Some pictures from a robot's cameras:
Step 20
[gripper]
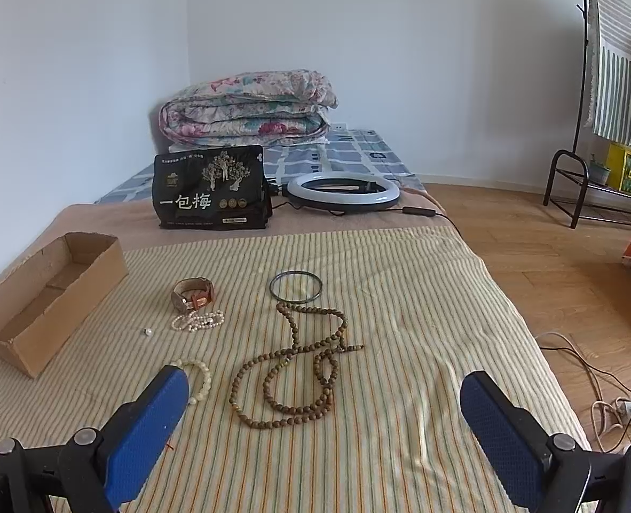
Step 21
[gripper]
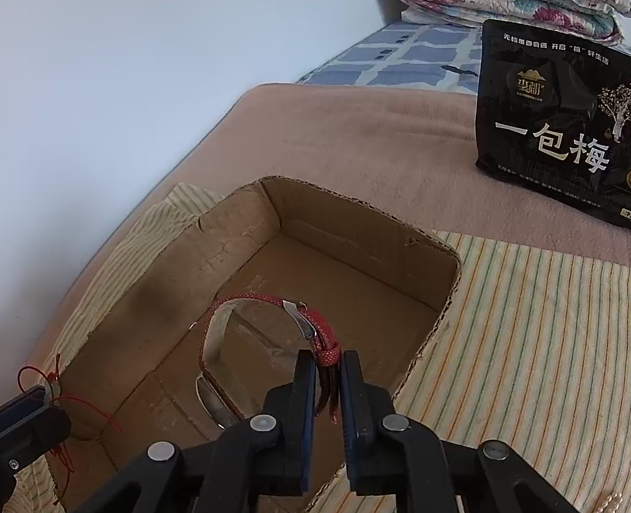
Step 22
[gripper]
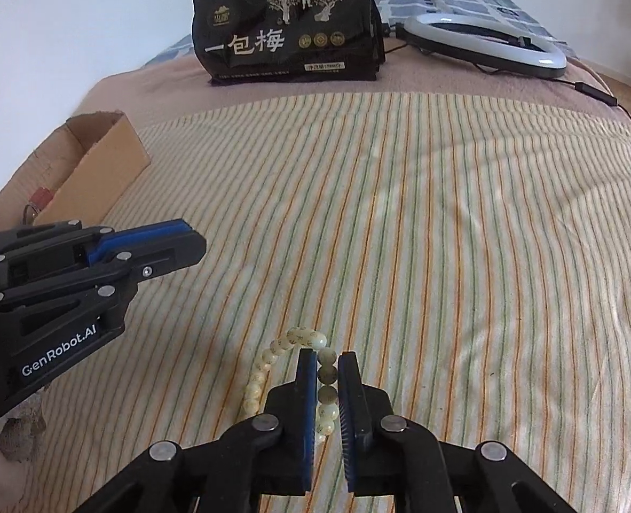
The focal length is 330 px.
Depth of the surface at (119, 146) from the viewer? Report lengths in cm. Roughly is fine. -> 26
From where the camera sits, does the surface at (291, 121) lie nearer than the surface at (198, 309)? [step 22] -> nope
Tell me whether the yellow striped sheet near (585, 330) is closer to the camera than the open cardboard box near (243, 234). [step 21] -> yep
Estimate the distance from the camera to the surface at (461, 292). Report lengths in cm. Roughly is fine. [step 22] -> 17
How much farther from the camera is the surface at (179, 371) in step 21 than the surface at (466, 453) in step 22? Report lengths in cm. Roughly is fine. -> 15
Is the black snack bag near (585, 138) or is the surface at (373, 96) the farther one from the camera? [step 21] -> surface at (373, 96)
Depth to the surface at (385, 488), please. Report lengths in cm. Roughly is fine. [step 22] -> 6
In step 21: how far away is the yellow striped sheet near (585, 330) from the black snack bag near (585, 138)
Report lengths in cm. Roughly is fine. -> 16
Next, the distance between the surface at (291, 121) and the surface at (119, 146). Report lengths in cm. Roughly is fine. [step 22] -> 17
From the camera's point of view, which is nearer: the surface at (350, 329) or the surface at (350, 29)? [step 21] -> surface at (350, 329)
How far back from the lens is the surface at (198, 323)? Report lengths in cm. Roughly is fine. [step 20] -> 38
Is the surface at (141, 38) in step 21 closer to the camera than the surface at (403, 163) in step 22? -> nope
